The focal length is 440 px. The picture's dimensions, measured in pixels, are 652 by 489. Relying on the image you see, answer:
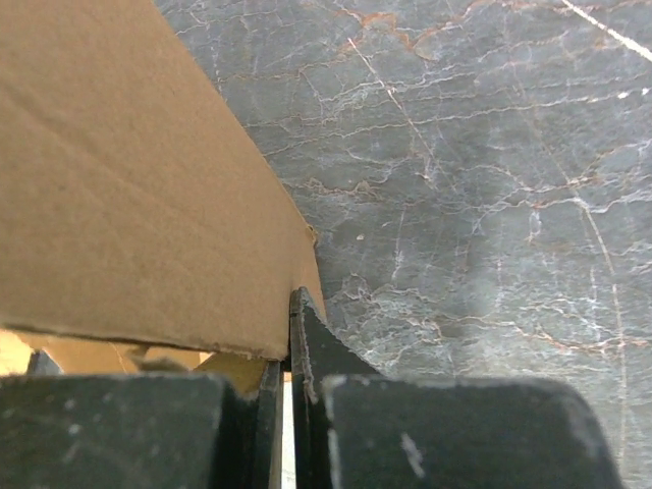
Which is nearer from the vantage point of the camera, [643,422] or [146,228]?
[146,228]

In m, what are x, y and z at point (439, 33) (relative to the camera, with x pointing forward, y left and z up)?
(0.202, -0.051, 0.095)

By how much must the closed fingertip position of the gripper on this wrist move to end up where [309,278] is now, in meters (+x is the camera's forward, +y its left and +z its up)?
(0.023, -0.006, 0.004)

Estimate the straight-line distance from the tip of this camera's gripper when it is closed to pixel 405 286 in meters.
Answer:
0.061

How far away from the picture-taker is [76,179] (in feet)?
0.183

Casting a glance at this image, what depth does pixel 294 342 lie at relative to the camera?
9.8cm

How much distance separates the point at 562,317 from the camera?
172 millimetres

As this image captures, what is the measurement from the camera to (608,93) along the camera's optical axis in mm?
180

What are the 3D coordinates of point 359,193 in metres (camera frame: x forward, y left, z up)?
(0.201, -0.015, 0.023)

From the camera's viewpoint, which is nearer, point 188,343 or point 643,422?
point 188,343

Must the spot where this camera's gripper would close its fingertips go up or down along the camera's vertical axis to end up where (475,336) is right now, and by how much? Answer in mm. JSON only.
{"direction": "down", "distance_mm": 19}

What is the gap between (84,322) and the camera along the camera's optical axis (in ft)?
0.170

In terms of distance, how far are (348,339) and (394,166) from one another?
0.258 ft

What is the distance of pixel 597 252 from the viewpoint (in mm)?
172

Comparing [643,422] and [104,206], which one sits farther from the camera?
[643,422]

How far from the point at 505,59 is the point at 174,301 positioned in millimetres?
181

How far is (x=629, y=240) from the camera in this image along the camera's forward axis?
6.70 inches

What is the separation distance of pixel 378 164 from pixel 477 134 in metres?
0.043

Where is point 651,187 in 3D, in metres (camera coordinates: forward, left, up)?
(0.171, -0.120, 0.021)

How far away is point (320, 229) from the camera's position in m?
0.203

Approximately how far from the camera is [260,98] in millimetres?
222

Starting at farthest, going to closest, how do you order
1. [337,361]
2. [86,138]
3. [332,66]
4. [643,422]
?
[332,66]
[643,422]
[337,361]
[86,138]

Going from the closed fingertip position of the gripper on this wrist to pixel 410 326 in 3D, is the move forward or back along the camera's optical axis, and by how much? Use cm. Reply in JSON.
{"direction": "forward", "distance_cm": 3.7}

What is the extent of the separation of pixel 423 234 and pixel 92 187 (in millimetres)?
151

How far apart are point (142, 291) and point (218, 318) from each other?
0.071 feet

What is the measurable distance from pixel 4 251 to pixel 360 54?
0.644 ft

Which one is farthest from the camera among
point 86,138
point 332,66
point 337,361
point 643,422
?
point 332,66
